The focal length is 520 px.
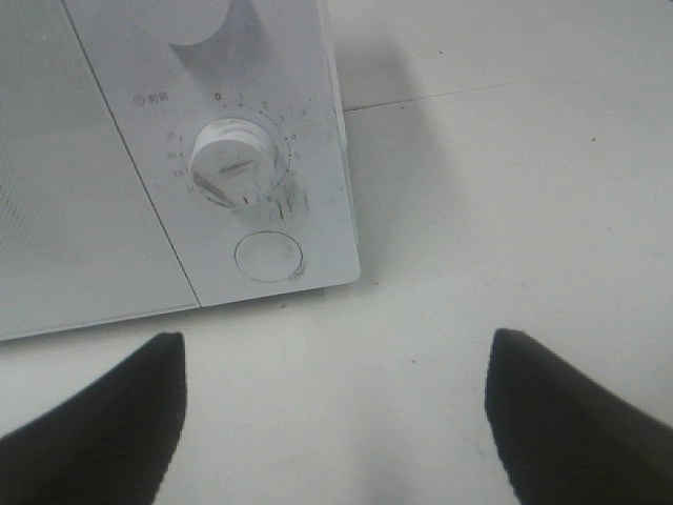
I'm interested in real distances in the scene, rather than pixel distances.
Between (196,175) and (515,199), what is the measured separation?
0.738ft

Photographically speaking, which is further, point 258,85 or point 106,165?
point 106,165

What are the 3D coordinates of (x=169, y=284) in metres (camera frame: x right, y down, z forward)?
(-0.090, 0.028, 0.286)

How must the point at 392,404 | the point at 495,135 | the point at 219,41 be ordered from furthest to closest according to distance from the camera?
the point at 495,135 > the point at 392,404 > the point at 219,41

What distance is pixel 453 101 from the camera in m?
0.484

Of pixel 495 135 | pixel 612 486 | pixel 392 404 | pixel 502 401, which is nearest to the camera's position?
pixel 612 486

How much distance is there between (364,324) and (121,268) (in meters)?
0.133

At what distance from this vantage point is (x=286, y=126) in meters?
0.231

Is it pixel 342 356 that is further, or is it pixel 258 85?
pixel 342 356

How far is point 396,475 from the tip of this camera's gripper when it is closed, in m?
0.129

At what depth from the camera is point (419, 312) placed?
29.2 cm

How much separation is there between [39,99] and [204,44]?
0.243 feet

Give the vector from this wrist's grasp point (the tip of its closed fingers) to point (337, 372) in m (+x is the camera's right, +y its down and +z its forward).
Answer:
(0.000, 0.041, 0.150)

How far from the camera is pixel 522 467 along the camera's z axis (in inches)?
4.09

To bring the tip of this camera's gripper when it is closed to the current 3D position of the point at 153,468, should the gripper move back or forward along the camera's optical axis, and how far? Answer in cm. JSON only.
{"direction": "back", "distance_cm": 2.0}

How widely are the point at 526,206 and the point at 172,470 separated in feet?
0.852

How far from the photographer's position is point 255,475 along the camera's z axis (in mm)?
236

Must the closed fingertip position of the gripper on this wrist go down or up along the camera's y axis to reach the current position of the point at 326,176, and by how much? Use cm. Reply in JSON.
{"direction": "up", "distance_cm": 5.8}

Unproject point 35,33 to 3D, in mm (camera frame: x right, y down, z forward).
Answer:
(-115, -76, 203)

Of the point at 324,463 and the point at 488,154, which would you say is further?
the point at 488,154

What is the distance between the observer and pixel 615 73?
18.84 inches

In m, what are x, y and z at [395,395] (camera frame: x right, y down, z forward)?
(0.029, 0.078, 0.254)

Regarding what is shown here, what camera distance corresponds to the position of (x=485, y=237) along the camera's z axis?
0.332 meters

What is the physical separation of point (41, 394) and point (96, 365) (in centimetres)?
3.0

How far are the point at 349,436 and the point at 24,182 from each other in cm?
18.9

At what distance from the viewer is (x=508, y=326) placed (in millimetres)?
275

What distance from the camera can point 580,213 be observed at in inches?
13.21
